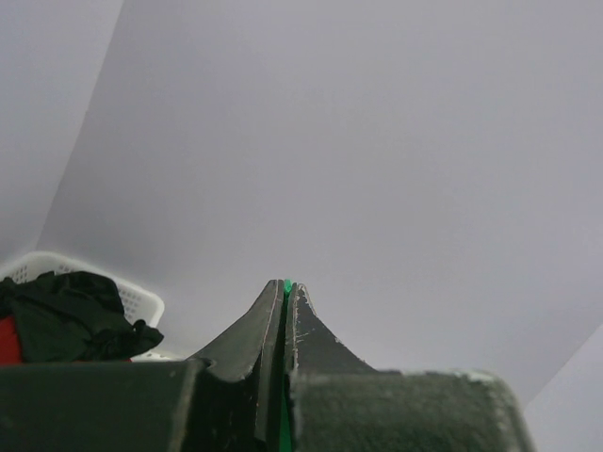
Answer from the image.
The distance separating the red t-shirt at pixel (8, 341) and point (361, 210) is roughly 58.4 cm.
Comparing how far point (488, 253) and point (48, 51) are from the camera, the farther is point (488, 253).
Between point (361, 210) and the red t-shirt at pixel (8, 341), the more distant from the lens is point (361, 210).
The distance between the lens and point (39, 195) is 61.2 cm.
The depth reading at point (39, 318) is 52.5 cm.
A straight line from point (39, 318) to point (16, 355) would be 5.8 cm long.
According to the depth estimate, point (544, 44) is 61.6 cm from the camera.
